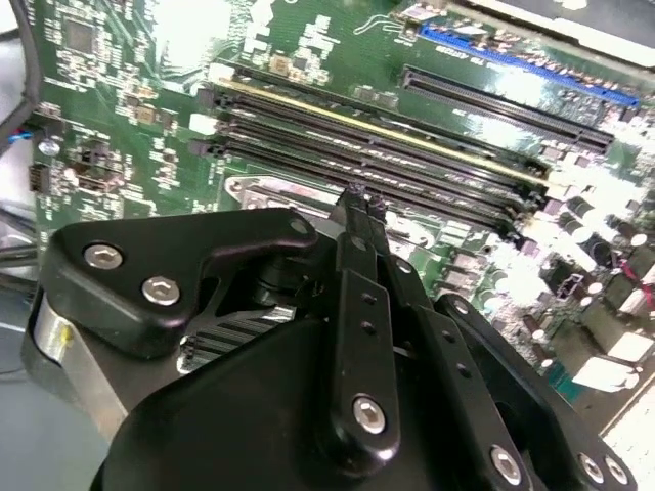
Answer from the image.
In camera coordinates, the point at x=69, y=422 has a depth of 196 mm.
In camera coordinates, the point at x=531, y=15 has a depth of 94 mm.
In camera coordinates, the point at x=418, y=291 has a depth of 114 mm.
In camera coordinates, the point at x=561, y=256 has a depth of 199 mm.
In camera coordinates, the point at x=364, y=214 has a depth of 143 mm.
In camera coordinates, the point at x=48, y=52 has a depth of 168 mm.
